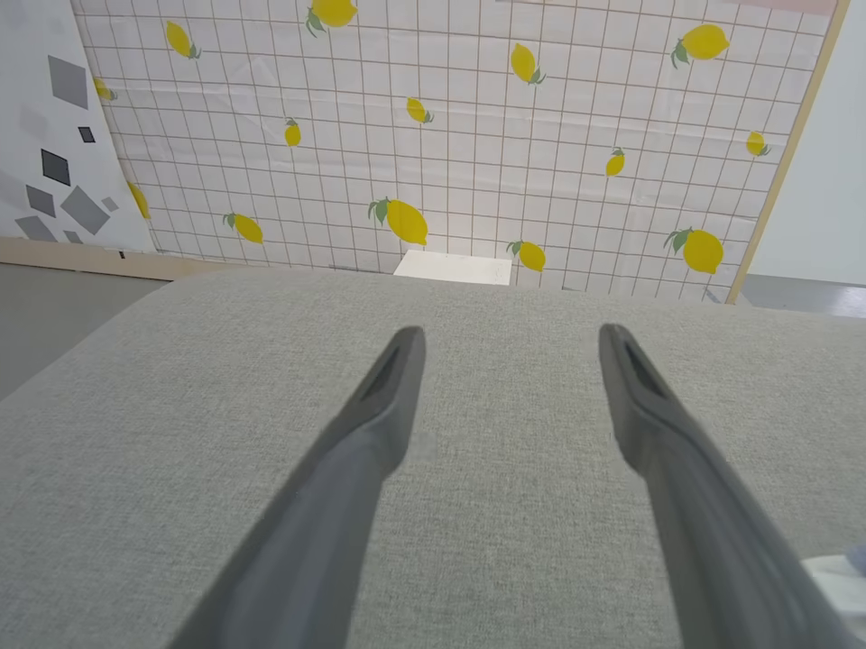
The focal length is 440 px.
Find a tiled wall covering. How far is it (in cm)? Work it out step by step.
Pixel: (345, 133)
Edges: (118, 150), (783, 150)
Size in pixels = 783 - 118 = 665 px
Actual size ≈ 127.9 cm
Depth = focal length · actual size / size in pixels = 440 · 127.9 / 665 = 84.6 cm
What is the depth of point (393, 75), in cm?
74.3
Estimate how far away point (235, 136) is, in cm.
82.7
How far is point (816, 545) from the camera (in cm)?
19.0
